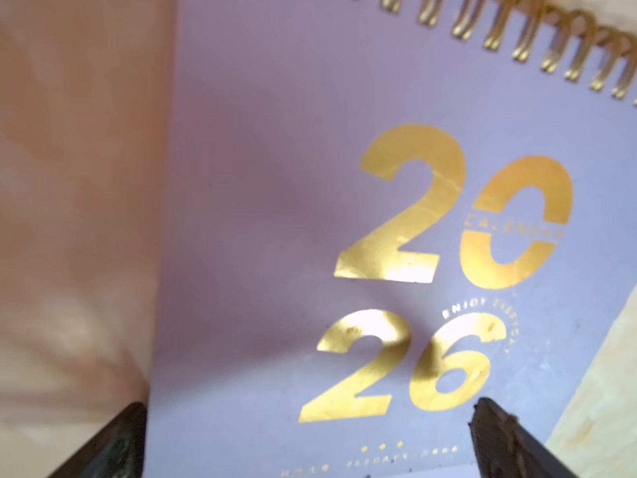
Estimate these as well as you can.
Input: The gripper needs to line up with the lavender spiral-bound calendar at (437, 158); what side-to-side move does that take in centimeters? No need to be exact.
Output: For the lavender spiral-bound calendar: 3 centimeters right.
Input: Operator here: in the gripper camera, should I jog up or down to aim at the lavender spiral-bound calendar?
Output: In the picture, up.
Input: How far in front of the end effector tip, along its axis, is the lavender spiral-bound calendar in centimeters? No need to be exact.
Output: Roughly 2 centimeters ahead of the tips.
